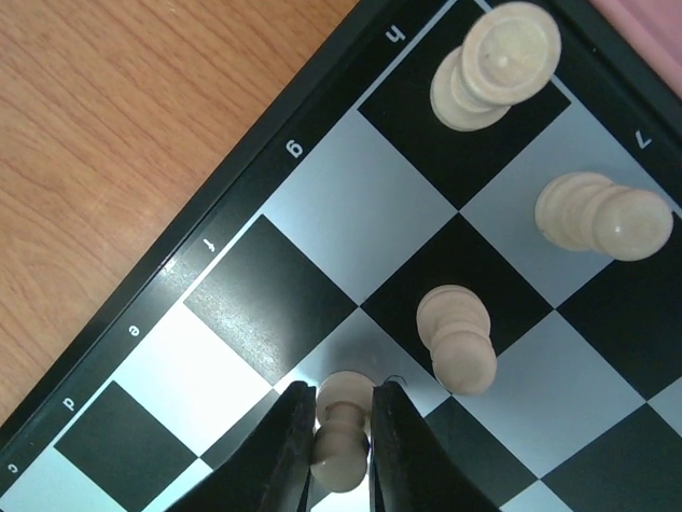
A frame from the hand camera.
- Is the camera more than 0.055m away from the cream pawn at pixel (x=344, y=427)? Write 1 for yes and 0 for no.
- 1
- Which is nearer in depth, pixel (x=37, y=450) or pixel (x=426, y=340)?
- Pixel (x=426, y=340)
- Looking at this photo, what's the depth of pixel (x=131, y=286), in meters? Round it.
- 0.11m
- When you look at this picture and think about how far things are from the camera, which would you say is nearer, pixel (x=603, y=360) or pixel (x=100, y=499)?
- Pixel (x=603, y=360)
